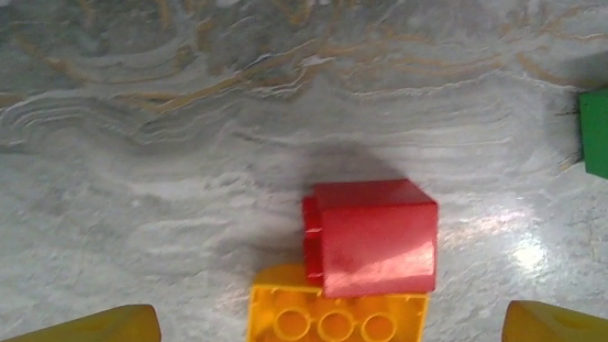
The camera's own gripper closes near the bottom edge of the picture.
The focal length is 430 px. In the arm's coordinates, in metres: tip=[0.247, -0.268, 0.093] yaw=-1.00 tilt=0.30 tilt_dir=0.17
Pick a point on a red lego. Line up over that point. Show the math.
Red lego: at (373, 236)
Going straight down, the gripper lands at: (309, 243)
Offset right in the image ≈ 0.019 m
Offset up in the image ≈ 0.004 m
Image right, in the arm's axes = (cos(yaw), sin(yaw)) = (cos(-1.00), sin(-1.00)) = (0.540, -0.841)
Image up, in the arm's axes = (-sin(yaw), cos(yaw)) = (0.841, 0.540)
Move = offset right × image right + offset up × image up = 0.019 × (0.540, -0.841) + 0.004 × (0.841, 0.540) = (0.014, -0.014) m
New position = tip + move = (0.247, -0.268) + (0.014, -0.014) = (0.261, -0.282) m
Distance to move = √(0.014² + (-0.014)²) = 0.01980 m
Lined up before the move (within 0.02 m)? 0.01980 < 0.02, so yes
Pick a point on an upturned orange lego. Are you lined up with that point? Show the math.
Upturned orange lego: at (334, 323)
Going straight down, the gripper lands at: (309, 243)
Offset right in the image ≈ 0.009 m
Offset up in the image ≈ -0.033 m
Image right, in the arm's axes = (cos(yaw), sin(yaw)) = (cos(-1.00), sin(-1.00)) = (0.540, -0.841)
Image up, in the arm's axes = (-sin(yaw), cos(yaw)) = (0.841, 0.540)
Move = offset right × image right + offset up × image up = 0.009 × (0.540, -0.841) + (-0.033) × (0.841, 0.540) = (-0.023, -0.025) m
New position = tip + move = (0.247, -0.268) + (-0.023, -0.025) = (0.224, -0.293) m
Distance to move = √((-0.023)² + (-0.025)²) = 0.034 m
Lined up (within 0.02 m)? 0.034 ≥ 0.02, so no
